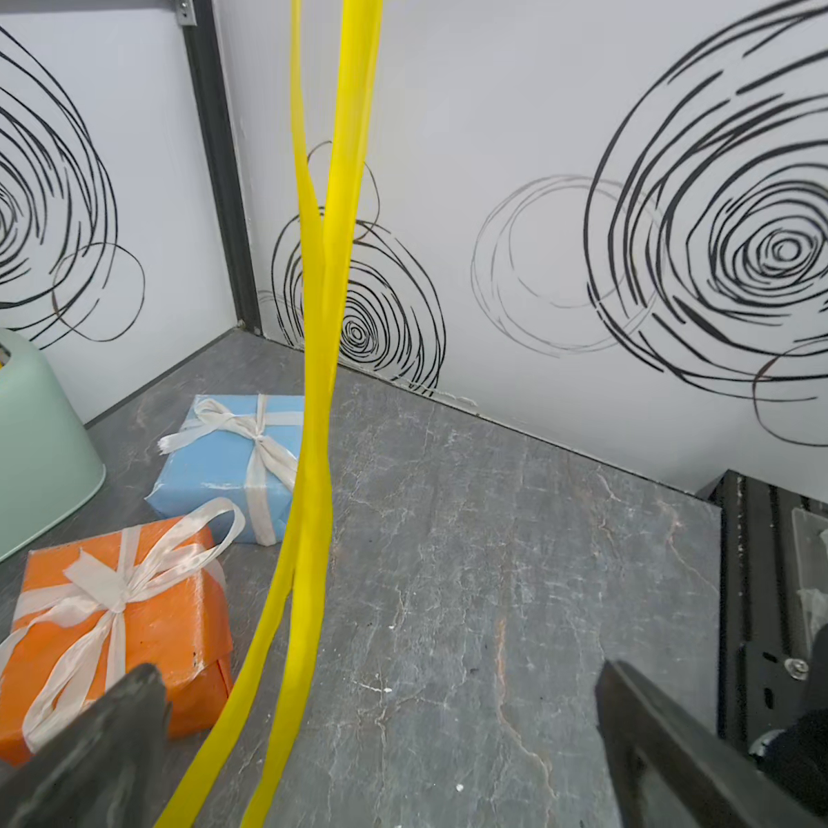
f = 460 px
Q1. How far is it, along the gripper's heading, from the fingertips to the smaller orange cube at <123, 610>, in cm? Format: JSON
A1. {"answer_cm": 17.2}

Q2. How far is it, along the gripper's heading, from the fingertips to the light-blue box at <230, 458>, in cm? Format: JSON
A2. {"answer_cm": 31.2}

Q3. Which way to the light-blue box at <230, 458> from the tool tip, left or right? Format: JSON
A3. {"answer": "left"}

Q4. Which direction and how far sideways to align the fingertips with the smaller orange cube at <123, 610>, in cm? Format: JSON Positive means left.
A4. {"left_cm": 18.0}

